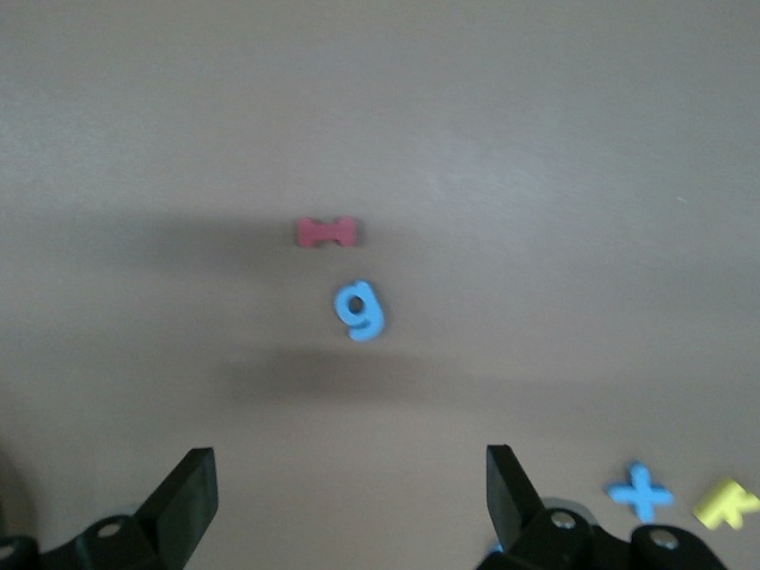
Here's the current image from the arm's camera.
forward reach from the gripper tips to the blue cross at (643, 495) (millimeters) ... 118
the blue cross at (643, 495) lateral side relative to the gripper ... right
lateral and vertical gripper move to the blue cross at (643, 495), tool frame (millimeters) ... right 179, then down 89
